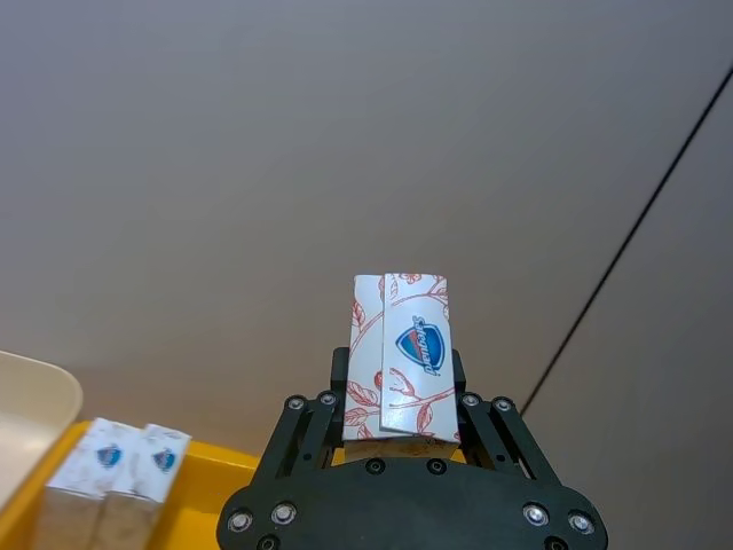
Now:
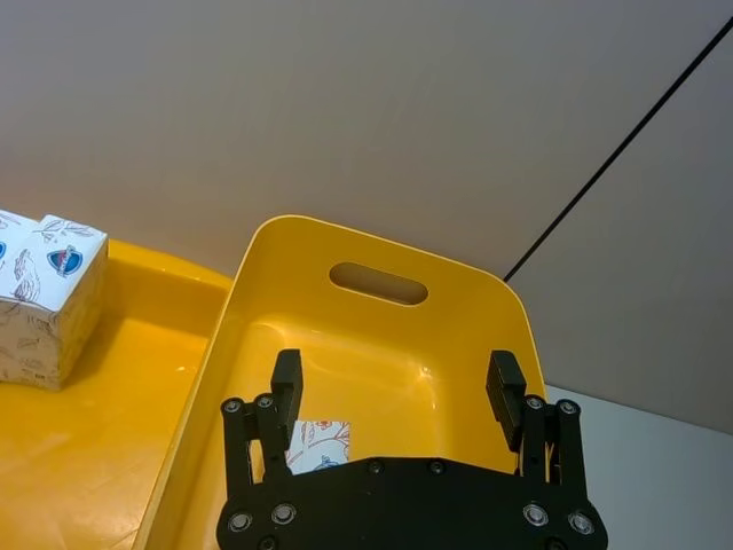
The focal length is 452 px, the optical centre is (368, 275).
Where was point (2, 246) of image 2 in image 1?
[120, 452]
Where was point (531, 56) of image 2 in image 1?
[489, 297]
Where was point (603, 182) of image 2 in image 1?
[554, 370]
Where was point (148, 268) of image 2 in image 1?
[213, 461]
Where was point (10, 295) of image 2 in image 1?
[129, 491]
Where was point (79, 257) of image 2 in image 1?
[174, 456]
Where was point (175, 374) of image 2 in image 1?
out of view
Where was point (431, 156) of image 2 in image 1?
hidden
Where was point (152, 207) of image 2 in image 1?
[213, 409]
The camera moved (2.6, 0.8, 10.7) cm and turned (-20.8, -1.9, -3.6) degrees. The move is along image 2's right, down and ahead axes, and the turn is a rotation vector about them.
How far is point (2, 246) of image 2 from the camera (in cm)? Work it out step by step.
In image 1: (120, 452)
Lens distortion: small
Corrected for the turn = (120, 452) rotated by (20.8, 1.9, 3.6) degrees = (149, 264)
Shift in x = 149 − 2 = 147 px
Pixels from centre = 149 − 368 = -219 px
Depth = (focal length × move right − pixels from centre × move ahead) ÷ shift = (452 × 2.6 − (-219) × 10.7) ÷ 147 = (1175.2 − (-2343.3)) ÷ 147 = 3518.5 ÷ 147 = 23.9 cm
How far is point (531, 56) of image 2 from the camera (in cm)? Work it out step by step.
In image 1: (489, 297)
Lens distortion: small
Corrected for the turn = (489, 297) rotated by (20.8, 1.9, 3.6) degrees = (515, 136)
Shift in y = 136 − 56 = 80 px
Pixels from centre = 136 − 275 = -139 px
Depth = (focal length × move down − pixels from centre × move ahead) ÷ shift = (452 × 0.8 − (-139) × 10.7) ÷ 80 = (361.6 − (-1487.3)) ÷ 80 = 1848.9 ÷ 80 = 23.1 cm
